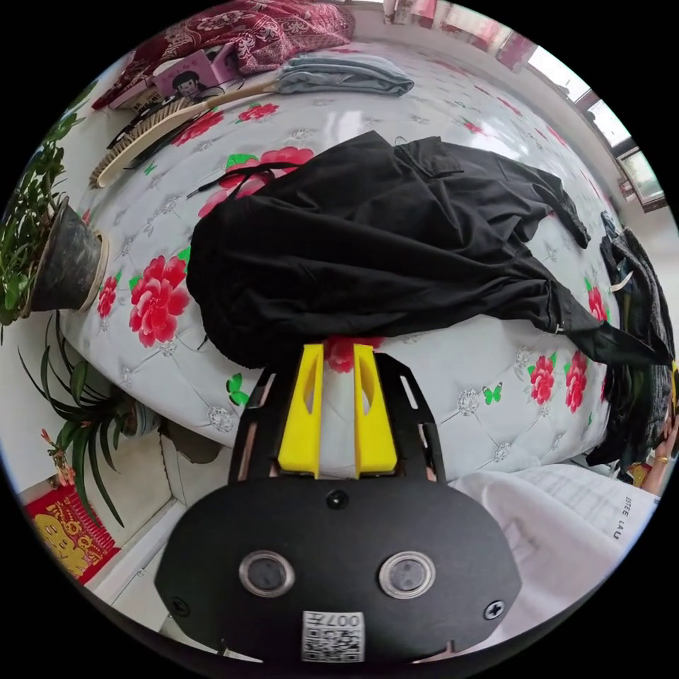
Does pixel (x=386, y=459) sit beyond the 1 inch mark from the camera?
Yep

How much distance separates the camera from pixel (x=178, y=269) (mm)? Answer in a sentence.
Along the camera's viewing axis, pixel (x=178, y=269) is 192 millimeters out.

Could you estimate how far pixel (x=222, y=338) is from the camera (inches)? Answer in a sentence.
The depth of pixel (x=222, y=338) is 6.3 inches.

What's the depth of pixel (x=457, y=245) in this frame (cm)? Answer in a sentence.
The distance between the lens and pixel (x=457, y=245) is 16.0 centimeters.

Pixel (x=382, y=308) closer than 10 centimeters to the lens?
Nope

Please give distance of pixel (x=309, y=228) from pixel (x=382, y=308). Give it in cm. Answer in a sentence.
The straight-line distance between pixel (x=309, y=228) and pixel (x=382, y=308) is 8.8 centimeters.

